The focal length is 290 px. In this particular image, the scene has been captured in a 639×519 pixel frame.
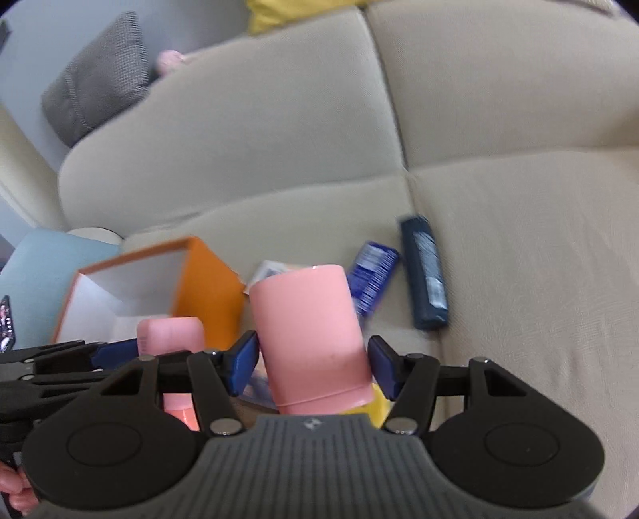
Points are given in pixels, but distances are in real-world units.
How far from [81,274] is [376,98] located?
19.77 inches

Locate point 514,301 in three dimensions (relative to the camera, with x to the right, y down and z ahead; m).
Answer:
(0.199, 0.031, 0.248)

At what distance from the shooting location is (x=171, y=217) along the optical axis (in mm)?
613

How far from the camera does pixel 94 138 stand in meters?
0.55

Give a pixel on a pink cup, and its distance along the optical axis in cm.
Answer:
[307, 335], 11.7 cm

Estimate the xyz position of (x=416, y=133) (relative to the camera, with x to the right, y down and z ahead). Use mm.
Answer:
(142, -189, 366)

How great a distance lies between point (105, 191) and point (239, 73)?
0.49 meters

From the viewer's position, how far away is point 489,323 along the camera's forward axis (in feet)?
0.82

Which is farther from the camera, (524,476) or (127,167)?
(127,167)

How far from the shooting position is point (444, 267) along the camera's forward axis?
0.30m

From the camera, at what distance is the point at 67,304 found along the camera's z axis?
32.9 centimetres

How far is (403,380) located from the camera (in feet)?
0.29

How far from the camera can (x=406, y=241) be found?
0.33 meters

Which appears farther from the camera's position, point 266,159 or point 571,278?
point 266,159

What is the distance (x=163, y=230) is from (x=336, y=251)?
44.2 cm

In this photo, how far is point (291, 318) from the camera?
119mm

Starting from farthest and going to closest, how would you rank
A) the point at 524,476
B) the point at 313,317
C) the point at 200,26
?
the point at 200,26 > the point at 313,317 > the point at 524,476

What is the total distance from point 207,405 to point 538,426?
0.08 m
